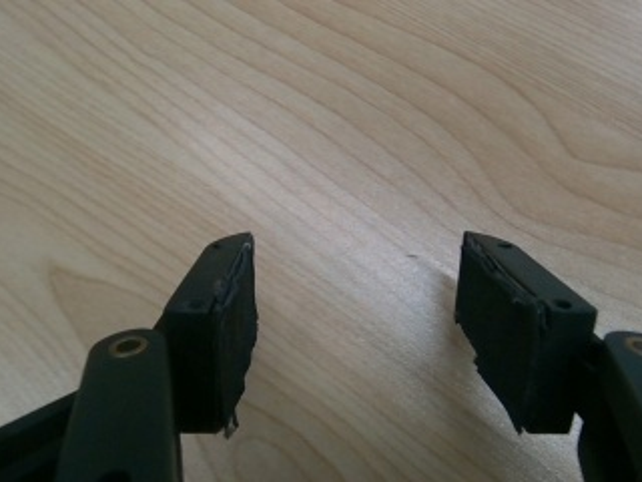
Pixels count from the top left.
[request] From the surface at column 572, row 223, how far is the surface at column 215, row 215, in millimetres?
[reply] 102mm
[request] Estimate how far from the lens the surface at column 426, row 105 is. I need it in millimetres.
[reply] 137mm
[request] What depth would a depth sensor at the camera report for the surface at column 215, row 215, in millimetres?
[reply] 132mm
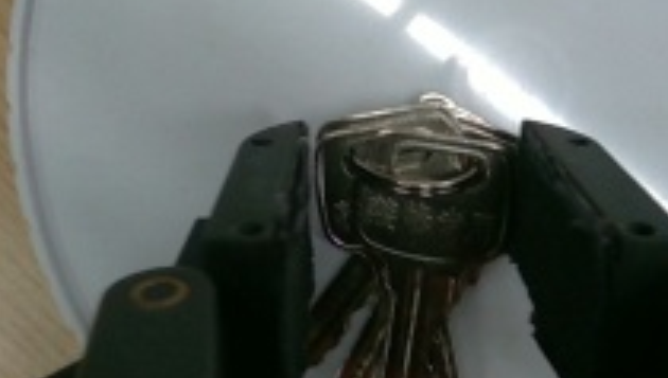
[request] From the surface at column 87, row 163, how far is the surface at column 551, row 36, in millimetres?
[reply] 86mm
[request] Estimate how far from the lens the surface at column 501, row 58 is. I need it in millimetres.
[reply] 121mm
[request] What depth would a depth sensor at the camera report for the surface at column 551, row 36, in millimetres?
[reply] 121mm
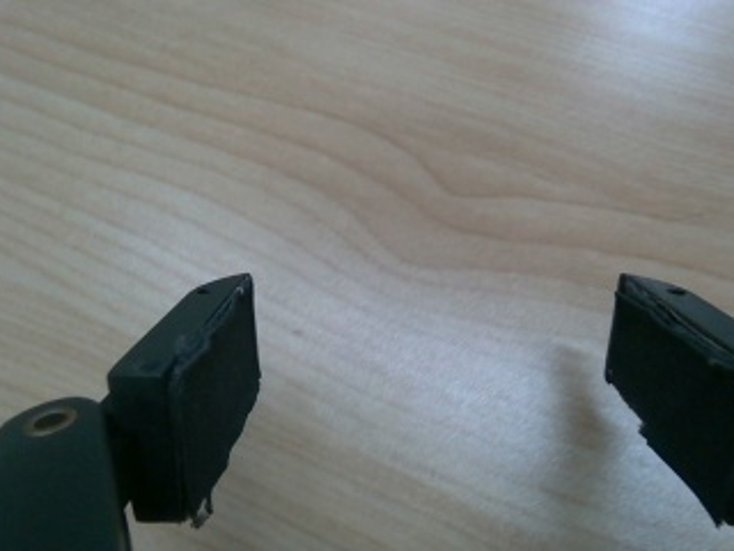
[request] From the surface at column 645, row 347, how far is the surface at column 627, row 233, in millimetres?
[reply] 57mm
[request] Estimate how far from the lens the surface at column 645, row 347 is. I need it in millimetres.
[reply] 80mm
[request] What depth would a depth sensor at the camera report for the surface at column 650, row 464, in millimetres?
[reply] 103mm
